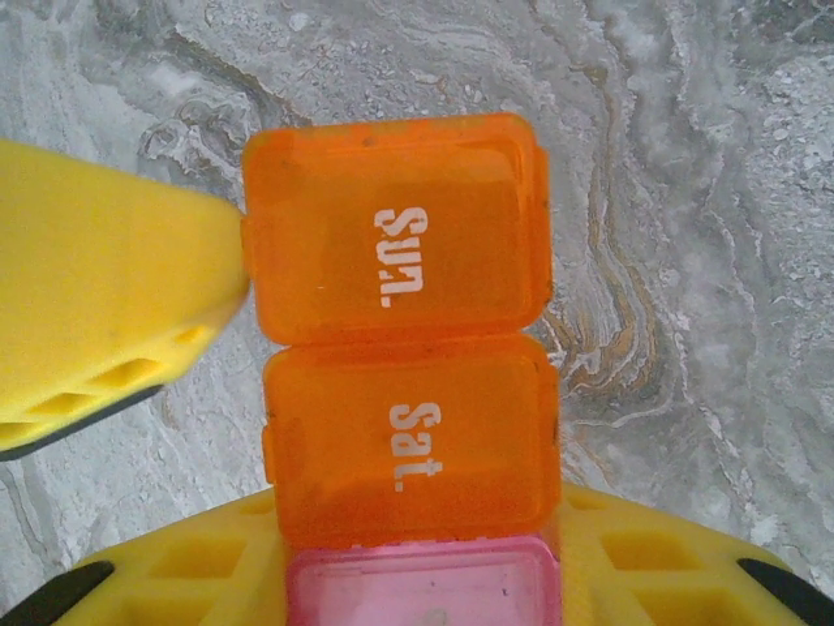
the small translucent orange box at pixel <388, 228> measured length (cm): 4
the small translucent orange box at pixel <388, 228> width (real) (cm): 3
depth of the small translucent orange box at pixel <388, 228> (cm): 7
